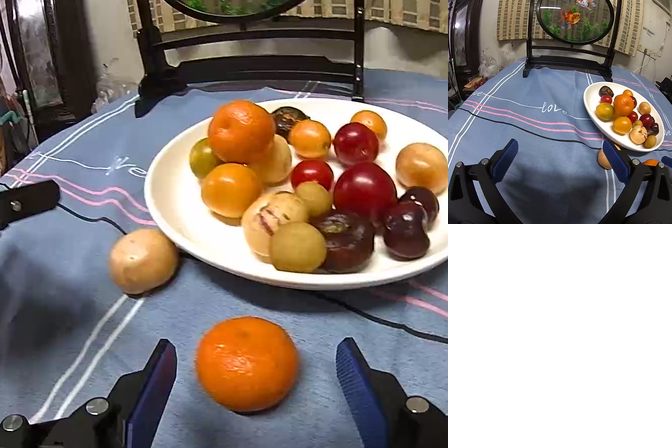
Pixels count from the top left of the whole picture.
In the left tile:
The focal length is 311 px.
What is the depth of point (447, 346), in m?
0.137
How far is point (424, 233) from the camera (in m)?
0.156
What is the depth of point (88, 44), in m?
1.086
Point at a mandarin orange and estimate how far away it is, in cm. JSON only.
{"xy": [247, 363], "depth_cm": 11.7}
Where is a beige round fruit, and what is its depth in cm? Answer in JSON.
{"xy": [143, 261], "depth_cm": 17.3}
